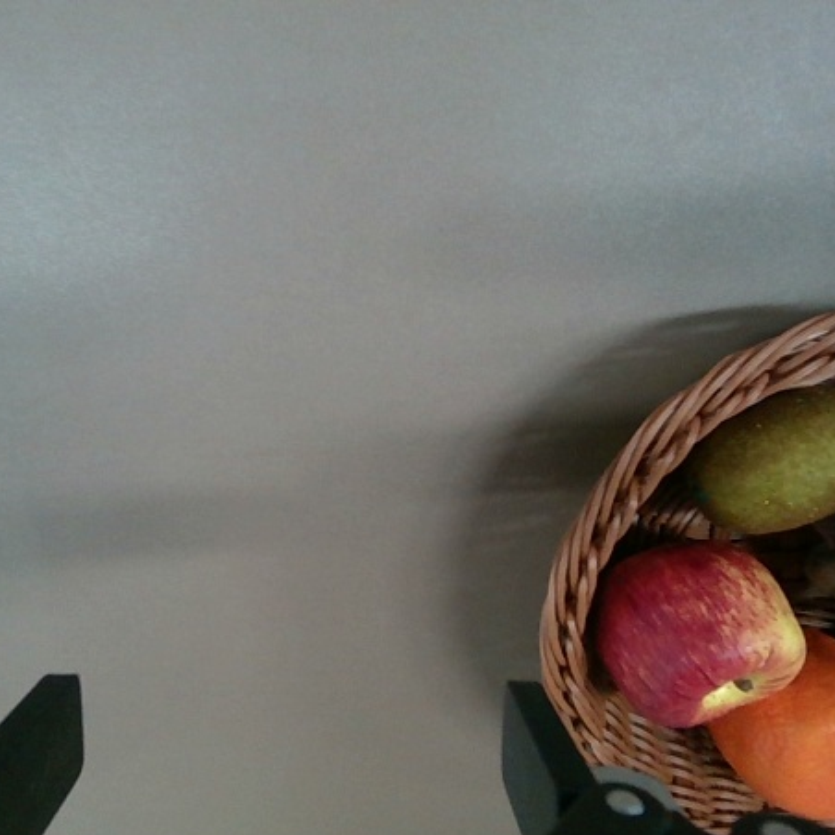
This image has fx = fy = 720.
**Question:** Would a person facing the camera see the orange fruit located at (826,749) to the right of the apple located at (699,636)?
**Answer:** No.

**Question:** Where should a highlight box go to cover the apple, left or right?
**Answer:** Right.

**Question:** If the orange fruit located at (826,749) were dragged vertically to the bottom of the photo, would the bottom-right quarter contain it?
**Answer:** Yes.

